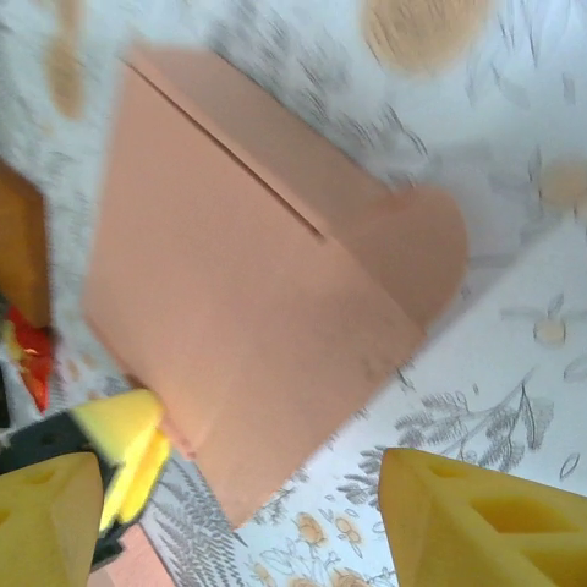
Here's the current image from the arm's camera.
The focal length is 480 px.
### Please estimate how far the box at pixel (231, 306) lies ahead of the gripper tips along its pointing axis.
Options: 39 cm | 84 cm | 18 cm | 8 cm
8 cm

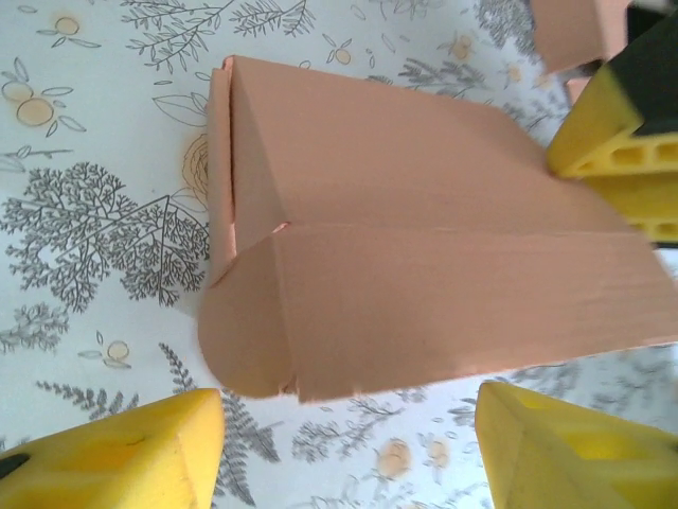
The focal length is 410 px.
### Please estimate how far the paper box at pixel (403, 265) lies ahead of the gripper tips along its pointing axis.
Options: 2 cm | 4 cm
2 cm

